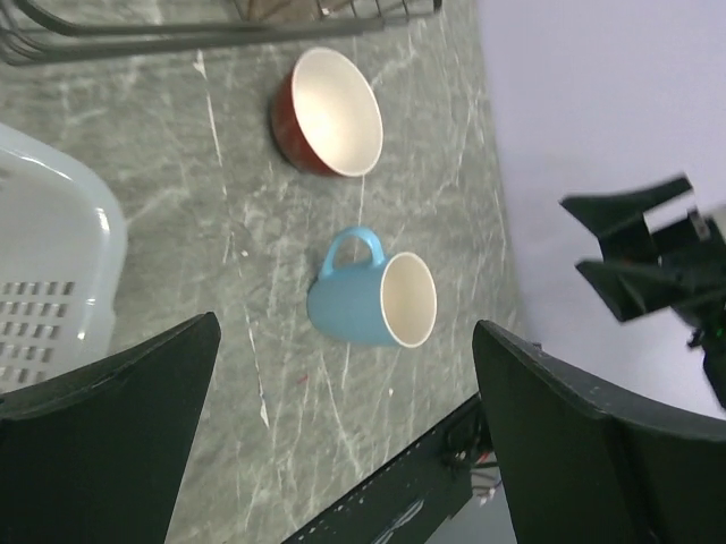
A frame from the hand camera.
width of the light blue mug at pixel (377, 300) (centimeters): 11.5
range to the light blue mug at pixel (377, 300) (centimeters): 35.9
